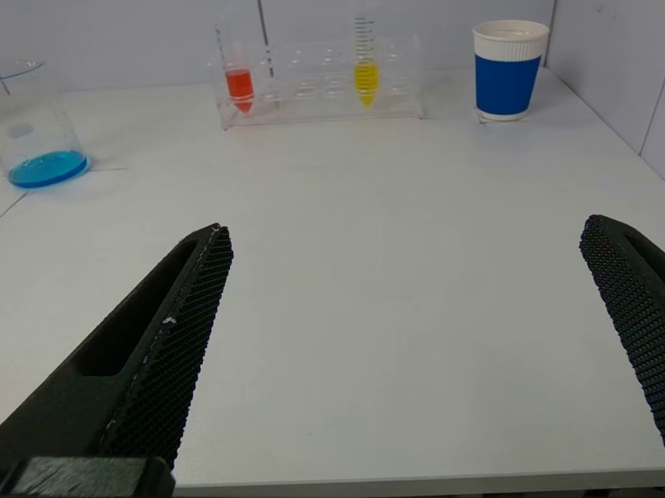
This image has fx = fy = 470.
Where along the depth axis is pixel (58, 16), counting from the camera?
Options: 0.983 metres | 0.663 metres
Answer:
0.663 metres
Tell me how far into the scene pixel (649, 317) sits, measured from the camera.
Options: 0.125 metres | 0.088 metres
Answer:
0.088 metres
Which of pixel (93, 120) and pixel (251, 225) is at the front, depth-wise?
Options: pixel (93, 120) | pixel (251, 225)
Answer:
pixel (251, 225)
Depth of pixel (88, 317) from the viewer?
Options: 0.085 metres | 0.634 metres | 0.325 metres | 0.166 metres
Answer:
0.325 metres
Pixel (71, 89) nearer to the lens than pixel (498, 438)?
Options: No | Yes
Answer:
No
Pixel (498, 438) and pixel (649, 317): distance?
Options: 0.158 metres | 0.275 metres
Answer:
0.158 metres
